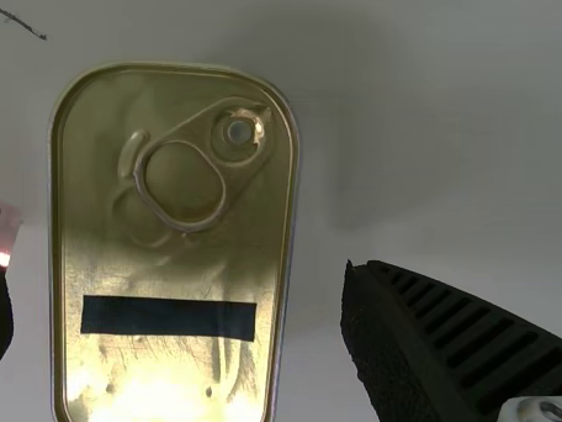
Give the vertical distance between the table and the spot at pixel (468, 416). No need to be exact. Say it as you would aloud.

four inches

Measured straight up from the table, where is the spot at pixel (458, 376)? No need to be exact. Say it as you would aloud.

four inches

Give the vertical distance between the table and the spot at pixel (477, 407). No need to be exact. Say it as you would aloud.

four inches

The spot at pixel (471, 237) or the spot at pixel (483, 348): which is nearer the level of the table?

the spot at pixel (471, 237)

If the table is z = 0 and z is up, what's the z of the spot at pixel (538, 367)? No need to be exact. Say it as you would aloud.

four inches

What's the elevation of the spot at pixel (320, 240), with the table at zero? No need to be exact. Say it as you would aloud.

zero inches

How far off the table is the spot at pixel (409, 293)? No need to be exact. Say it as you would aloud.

three inches

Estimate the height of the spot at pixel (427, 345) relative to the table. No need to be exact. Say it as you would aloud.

three inches

